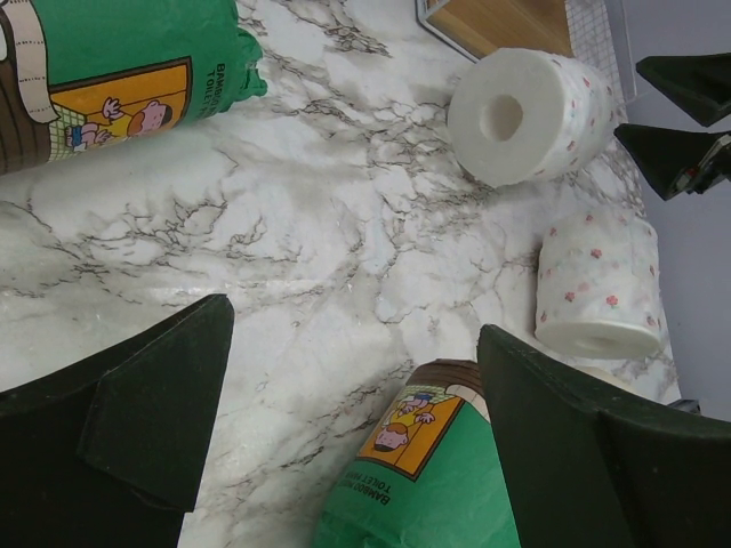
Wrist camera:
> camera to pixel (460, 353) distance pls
0.378 meters
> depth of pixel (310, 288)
0.295 meters
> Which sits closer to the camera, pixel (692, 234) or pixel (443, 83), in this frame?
pixel (443, 83)
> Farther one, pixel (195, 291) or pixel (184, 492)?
pixel (195, 291)
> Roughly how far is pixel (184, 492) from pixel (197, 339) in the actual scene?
0.038 meters
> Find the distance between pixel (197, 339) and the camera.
0.120 meters
